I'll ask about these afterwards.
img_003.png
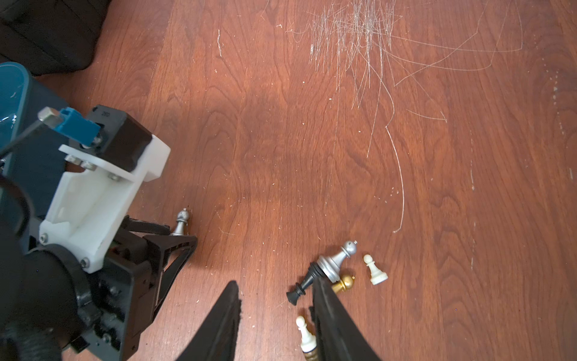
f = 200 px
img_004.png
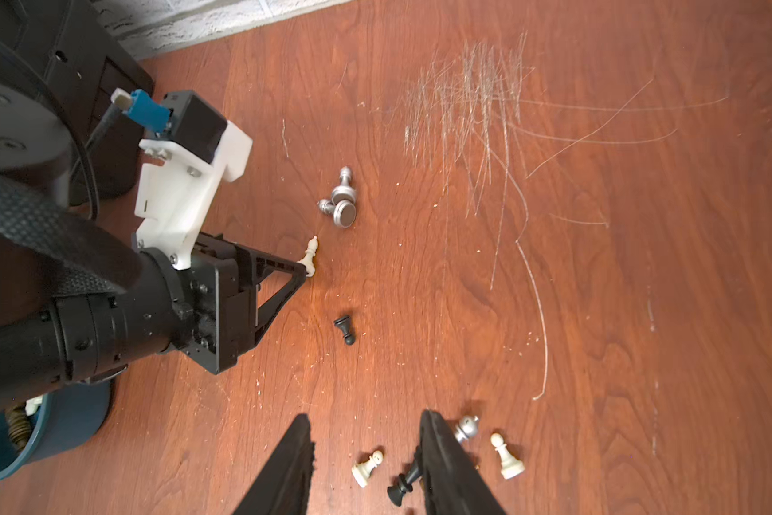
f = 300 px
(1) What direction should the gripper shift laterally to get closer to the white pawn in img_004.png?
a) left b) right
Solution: b)
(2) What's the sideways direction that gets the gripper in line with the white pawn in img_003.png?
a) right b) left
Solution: a)
